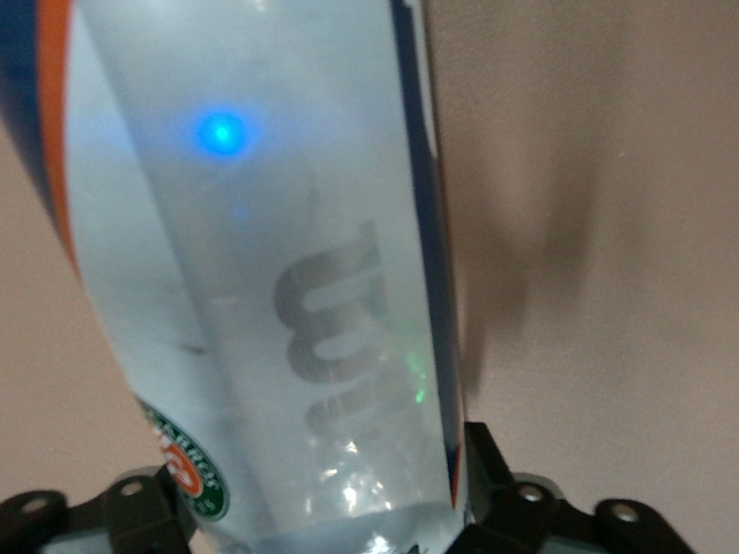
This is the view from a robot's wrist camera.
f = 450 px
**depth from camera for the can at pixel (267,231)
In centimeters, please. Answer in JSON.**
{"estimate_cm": 9.3}

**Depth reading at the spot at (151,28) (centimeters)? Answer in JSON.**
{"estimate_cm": 7.3}

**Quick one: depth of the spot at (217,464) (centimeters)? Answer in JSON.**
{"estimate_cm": 10.5}

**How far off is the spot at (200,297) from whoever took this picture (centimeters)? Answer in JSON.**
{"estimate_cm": 9.2}

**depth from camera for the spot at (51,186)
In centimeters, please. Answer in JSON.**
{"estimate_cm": 8.5}

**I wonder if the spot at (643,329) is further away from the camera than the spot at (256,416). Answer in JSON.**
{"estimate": true}

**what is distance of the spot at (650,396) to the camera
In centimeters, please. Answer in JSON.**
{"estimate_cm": 16.3}

